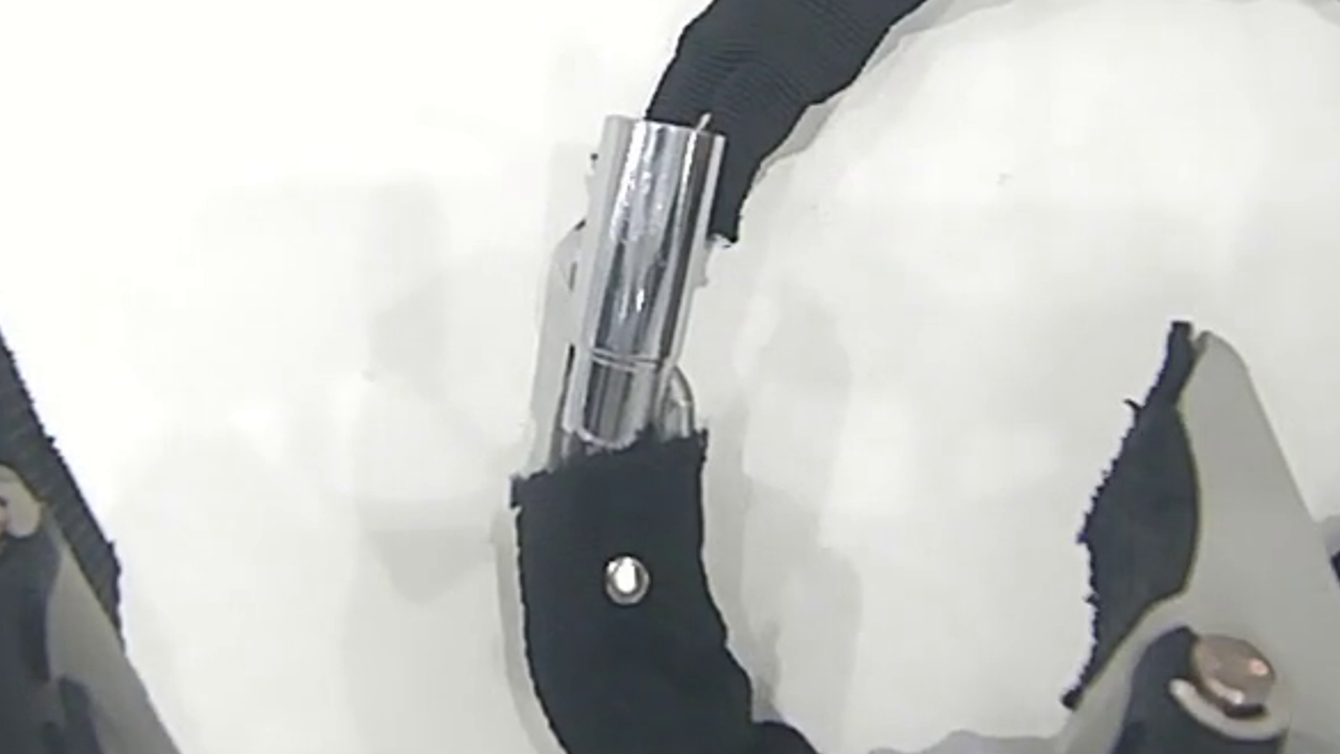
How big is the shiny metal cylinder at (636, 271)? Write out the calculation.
Actual span ≈ 5.0 cm
Edges: (606, 450), (662, 124)
Span in pixels = √((662 − 606)² + (450 − 124)²) = 331 px
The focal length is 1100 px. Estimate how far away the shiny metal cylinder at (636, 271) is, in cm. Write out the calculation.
Depth = focal length × actual span / span in pixels = 1100 × 5.0 / 331 = 16.6 cm
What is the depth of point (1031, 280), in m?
0.201
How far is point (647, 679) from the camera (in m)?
0.160
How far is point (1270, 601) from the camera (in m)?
0.085
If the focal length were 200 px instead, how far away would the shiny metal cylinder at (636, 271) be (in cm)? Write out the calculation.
Depth = focal length × actual span / span in pixels = 200 × 5.0 / 331 = 3.0 cm
